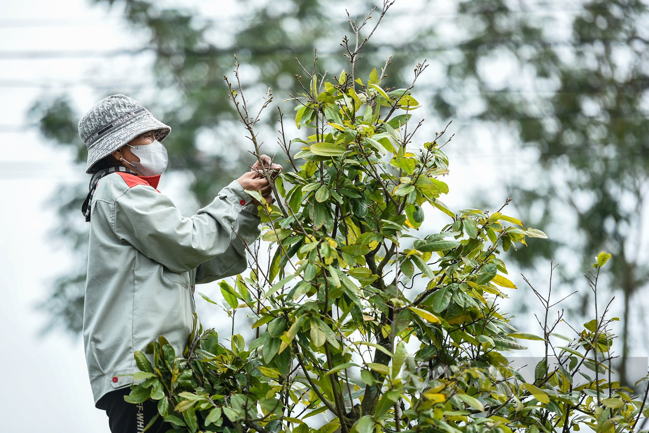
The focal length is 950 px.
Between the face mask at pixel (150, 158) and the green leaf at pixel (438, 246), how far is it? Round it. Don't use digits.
Ninety-seven centimetres
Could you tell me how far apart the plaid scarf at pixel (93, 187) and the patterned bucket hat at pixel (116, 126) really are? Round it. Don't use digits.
Twenty centimetres
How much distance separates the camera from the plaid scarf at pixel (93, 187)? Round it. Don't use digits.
Two hundred ninety-two centimetres
